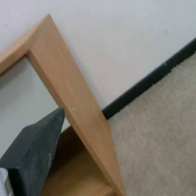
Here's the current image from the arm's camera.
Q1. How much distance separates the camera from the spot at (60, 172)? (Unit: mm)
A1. 691 mm

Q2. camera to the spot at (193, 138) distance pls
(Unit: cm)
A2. 54.1 cm

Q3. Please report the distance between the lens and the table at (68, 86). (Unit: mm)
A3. 472 mm

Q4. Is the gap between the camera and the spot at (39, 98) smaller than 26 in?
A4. Yes

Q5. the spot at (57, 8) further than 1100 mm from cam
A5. No

